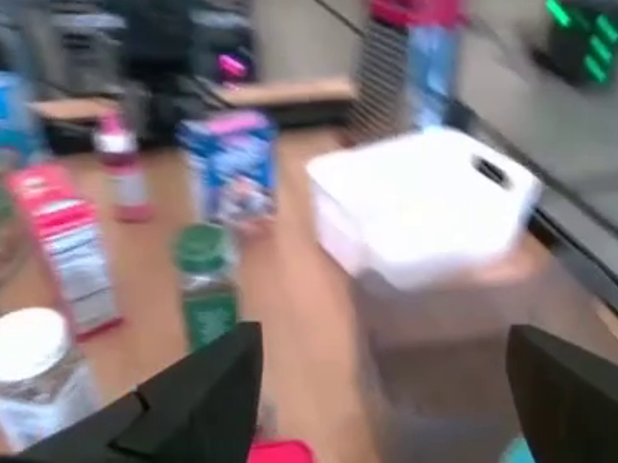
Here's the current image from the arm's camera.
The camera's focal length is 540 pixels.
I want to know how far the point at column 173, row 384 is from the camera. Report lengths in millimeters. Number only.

76

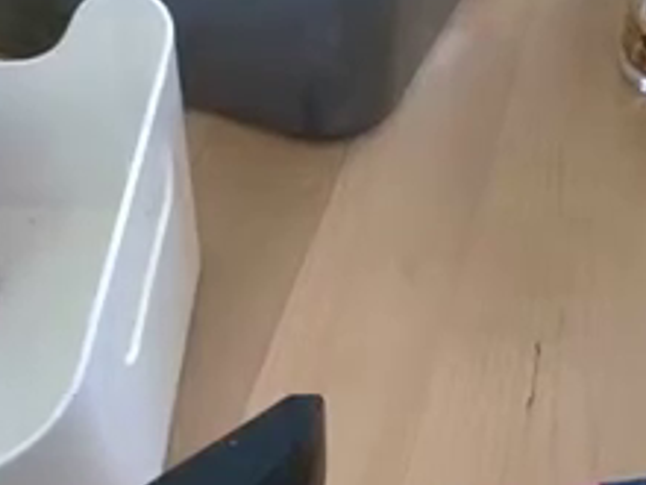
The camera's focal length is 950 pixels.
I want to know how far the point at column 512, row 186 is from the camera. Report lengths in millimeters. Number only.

304

